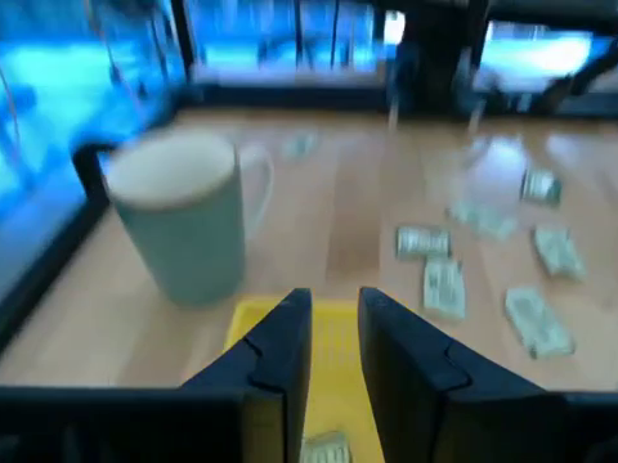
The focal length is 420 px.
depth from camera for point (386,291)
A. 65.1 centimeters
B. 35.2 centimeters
B. 35.2 centimeters
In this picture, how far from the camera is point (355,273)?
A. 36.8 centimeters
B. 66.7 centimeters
A. 36.8 centimeters
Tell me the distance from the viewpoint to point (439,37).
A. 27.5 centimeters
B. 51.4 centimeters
B. 51.4 centimeters
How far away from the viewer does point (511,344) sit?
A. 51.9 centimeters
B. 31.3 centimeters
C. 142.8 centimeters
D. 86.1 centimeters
B. 31.3 centimeters
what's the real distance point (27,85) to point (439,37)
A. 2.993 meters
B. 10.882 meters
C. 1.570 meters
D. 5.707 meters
A. 2.993 meters
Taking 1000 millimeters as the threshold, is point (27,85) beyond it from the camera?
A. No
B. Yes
B. Yes
